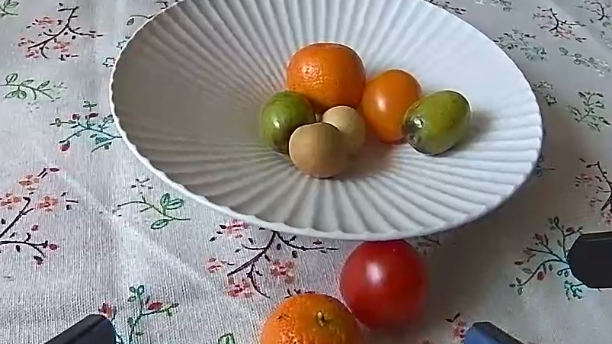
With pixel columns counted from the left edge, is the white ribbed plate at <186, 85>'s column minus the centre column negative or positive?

negative

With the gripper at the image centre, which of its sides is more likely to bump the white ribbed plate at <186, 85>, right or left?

left

